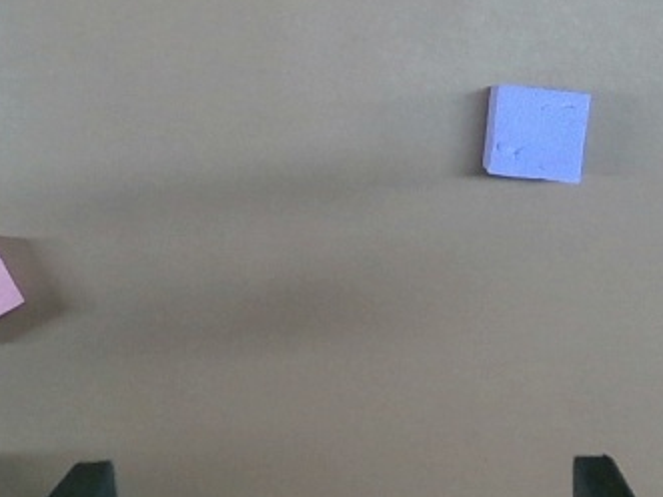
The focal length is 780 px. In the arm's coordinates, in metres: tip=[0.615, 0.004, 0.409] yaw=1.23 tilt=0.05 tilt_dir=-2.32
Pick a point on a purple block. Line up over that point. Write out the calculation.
Purple block: pixel (535, 141)
Where the gripper would land: (406, 213)
Gap right in the image ≈ 0.086 m
Gap up in the image ≈ 0.055 m
Image right, in the arm's axes = (cos(yaw), sin(yaw)) = (cos(1.23), sin(1.23)) = (0.334, 0.942)
Image up, in the arm's axes = (-sin(yaw), cos(yaw)) = (-0.942, 0.334)
Move = gap right × image right + gap up × image up = 0.086 × (0.334, 0.942) + 0.055 × (-0.942, 0.334) = (-0.023, 0.099) m
Goal = tip + move = (0.615, 0.004) + (-0.023, 0.099) = (0.592, 0.103) m
Distance to move = √((-0.023)² + 0.099²) = 0.102 m
Lined up to begin with (within 0.02 m)? 0.102 ≥ 0.02, so no
